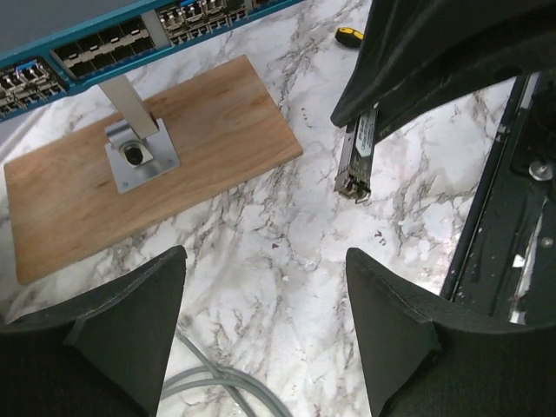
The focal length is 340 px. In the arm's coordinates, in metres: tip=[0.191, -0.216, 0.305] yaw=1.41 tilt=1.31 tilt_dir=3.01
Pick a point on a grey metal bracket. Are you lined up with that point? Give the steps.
Grey metal bracket: at (142, 152)
Going straight down, the gripper lands at: (306, 328)
Error right in the image ≈ -0.224 m
Error up in the image ≈ 0.238 m
Image right, in the arm's axes = (cos(yaw), sin(yaw)) = (cos(1.41), sin(1.41)) = (0.160, 0.987)
Image up, in the arm's axes = (-sin(yaw), cos(yaw)) = (-0.987, 0.160)
Move = error right × image right + error up × image up = -0.224 × (0.160, 0.987) + 0.238 × (-0.987, 0.160) = (-0.271, -0.183) m
New position = tip + move = (0.191, -0.216) + (-0.271, -0.183) = (-0.080, -0.399) m
Length of the move = √((-0.271)² + (-0.183)²) = 0.327 m
Lined up (within 0.02 m)? 0.327 ≥ 0.02, so no
